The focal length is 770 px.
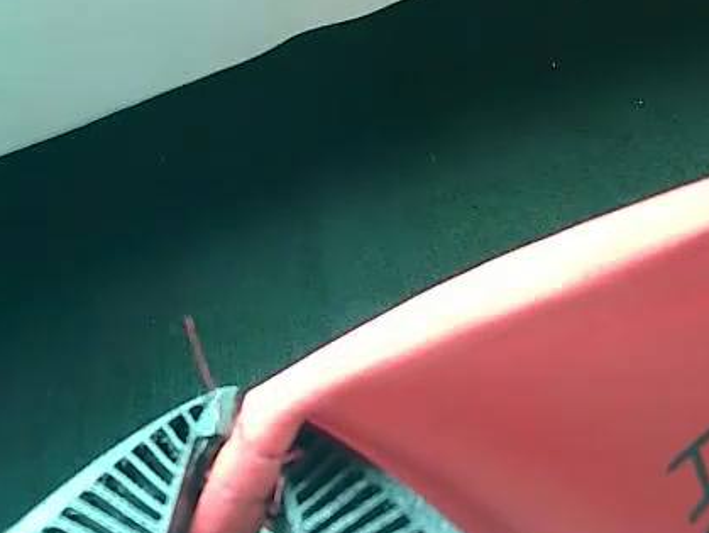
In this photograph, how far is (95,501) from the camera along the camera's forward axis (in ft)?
0.32

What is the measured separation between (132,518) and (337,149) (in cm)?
31.3

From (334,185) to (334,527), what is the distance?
30.0 cm

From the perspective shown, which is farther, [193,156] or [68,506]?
[193,156]

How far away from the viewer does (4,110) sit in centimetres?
44.8

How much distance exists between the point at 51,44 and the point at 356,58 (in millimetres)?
171

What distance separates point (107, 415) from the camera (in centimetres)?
37.1

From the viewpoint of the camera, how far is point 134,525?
3.73 inches

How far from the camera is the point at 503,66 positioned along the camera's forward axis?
385 millimetres

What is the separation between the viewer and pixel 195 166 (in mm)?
418

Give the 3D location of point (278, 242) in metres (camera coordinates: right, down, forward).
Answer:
(-0.038, -0.012, 0.381)

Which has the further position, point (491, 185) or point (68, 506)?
point (491, 185)

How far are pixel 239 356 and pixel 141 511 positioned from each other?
0.27m

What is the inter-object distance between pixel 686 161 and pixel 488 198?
0.08 meters

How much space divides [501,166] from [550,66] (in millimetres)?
57

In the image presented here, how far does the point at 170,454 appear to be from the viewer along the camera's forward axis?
11.1cm

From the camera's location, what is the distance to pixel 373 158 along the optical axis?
0.39m

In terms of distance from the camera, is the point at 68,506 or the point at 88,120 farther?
the point at 88,120

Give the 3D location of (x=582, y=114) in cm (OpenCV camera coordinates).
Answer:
(10.4, -6.9, 36.1)

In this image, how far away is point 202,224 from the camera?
40.0cm

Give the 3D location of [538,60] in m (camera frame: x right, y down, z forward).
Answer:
(0.088, -0.099, 0.380)
